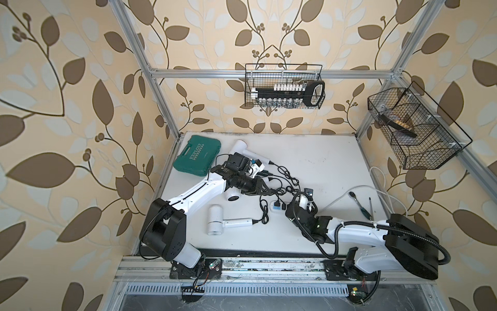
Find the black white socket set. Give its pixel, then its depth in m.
(312, 93), 0.857 m
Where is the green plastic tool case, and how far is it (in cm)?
(197, 156), 105.6 cm
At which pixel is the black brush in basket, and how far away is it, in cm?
(402, 126), 76.2 cm
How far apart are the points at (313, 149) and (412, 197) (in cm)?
50.8
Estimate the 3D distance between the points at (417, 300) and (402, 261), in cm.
44.8
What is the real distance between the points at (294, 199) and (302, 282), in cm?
34.0
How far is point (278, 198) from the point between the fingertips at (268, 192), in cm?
9.1
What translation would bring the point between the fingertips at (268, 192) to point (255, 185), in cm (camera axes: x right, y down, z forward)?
-5.5, -4.4, -8.1
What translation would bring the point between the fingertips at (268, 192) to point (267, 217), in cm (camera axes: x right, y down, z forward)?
-0.1, 13.1, 8.2
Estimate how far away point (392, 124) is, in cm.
74.6
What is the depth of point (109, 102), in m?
0.72
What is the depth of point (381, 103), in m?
0.88
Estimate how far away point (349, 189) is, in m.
0.97
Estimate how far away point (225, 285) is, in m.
0.72
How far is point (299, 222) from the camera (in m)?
0.64
